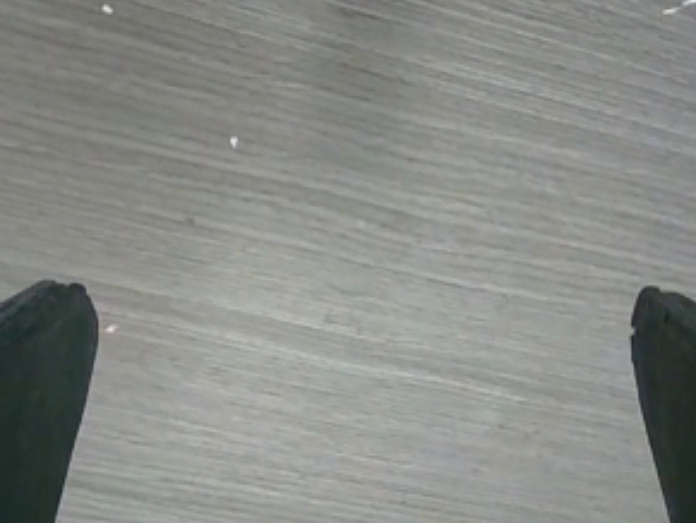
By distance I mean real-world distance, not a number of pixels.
The straight-line distance between the point at (385, 202) and the point at (286, 137) is 3.9 centimetres.
The distance from the camera to the point at (303, 373) is 32.3 centimetres.
The Euclidean distance from the point at (658, 315) to the point at (15, 413) measures 8.9 centimetres.
The estimated depth of the point at (286, 137) from the camera is 30.2 centimetres.
